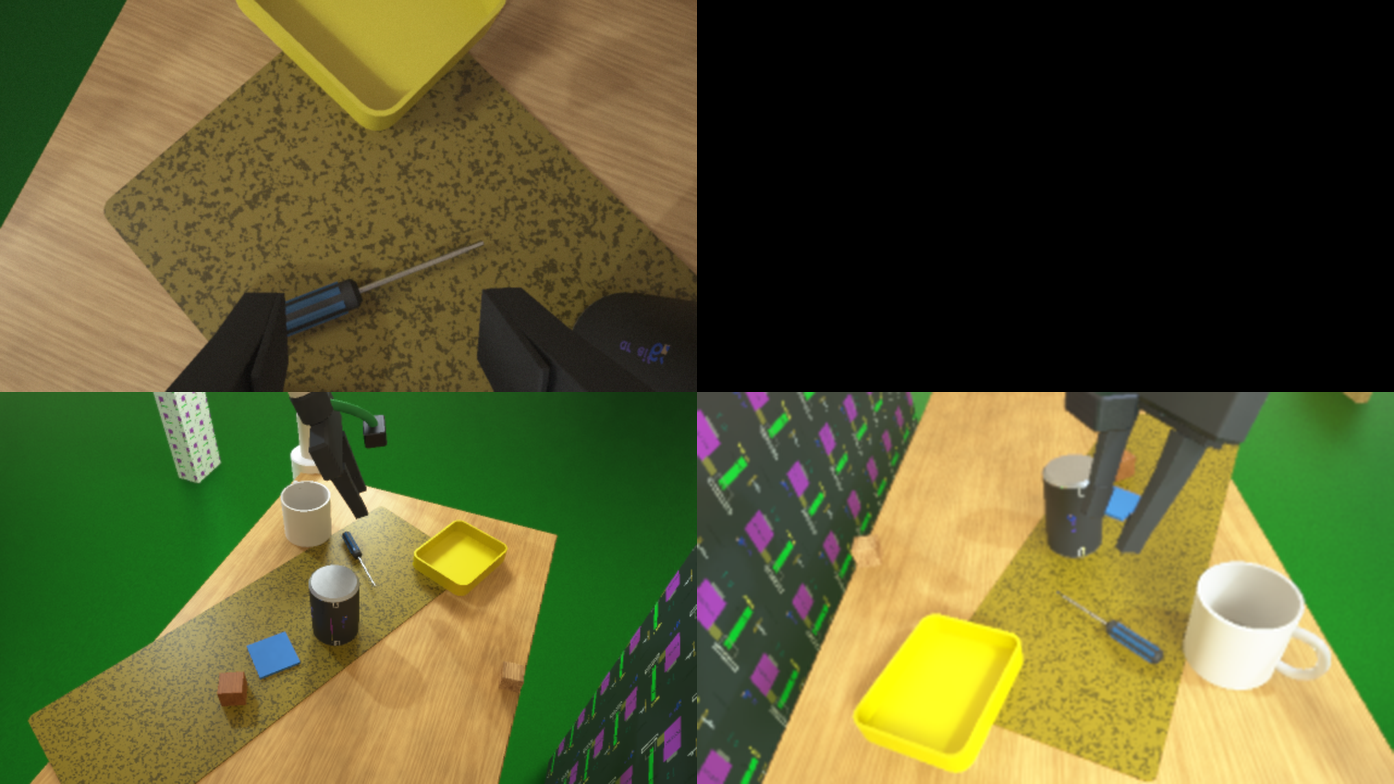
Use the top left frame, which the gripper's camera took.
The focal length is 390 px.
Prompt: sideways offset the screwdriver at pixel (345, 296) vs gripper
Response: left 0.9 centimeters

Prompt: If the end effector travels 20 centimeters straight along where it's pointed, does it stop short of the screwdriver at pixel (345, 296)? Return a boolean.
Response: false

